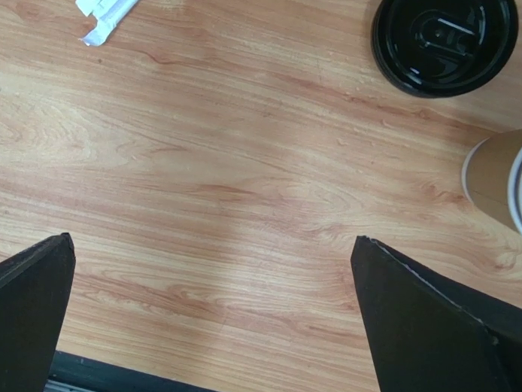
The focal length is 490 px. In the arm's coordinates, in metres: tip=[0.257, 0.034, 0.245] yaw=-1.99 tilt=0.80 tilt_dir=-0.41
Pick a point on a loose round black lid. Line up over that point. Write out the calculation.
Loose round black lid: at (444, 28)
Spot straight below the gripper: (219, 184)
Error right in the picture ≈ 0.158 m
Error up in the picture ≈ 0.110 m
Picture right, in the arm's axes = (cos(yaw), sin(yaw)) = (cos(-1.99), sin(-1.99)) = (-0.407, -0.913)
Picture up, in the arm's axes = (-sin(yaw), cos(yaw)) = (0.913, -0.407)
Move = error right * picture right + error up * picture up = 0.158 * (-0.407, -0.913) + 0.110 * (0.913, -0.407) = (0.036, -0.189) m
Target = tip + move = (0.257, 0.034) + (0.036, -0.189) = (0.293, -0.155) m
Distance to move = sqrt(0.036^2 + (-0.189)^2) = 0.192 m
Lined up before the move (within 0.02 m)? 0.192 >= 0.02, so no
